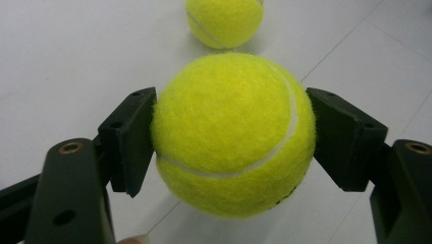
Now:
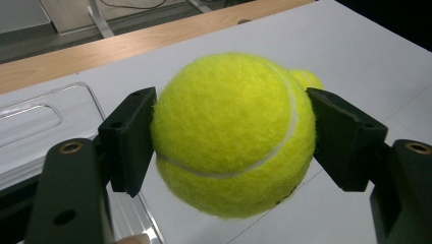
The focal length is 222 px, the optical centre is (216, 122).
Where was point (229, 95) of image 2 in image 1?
moved
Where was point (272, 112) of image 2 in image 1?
moved
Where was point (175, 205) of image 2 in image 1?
hidden
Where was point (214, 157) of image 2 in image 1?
moved
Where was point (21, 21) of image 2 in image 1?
out of view
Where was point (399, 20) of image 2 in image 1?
out of view
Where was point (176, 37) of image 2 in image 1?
out of view
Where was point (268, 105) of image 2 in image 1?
moved
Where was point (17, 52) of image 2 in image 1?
out of view
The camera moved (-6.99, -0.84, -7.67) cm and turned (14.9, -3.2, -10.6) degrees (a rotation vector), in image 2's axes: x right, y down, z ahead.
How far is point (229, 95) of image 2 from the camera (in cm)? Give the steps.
Same point in image 1: it moved, so can't triangulate
Depth ≈ 7.8 cm
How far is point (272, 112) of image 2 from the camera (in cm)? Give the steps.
Same point in image 1: it moved, so can't triangulate
Depth ≈ 7.8 cm
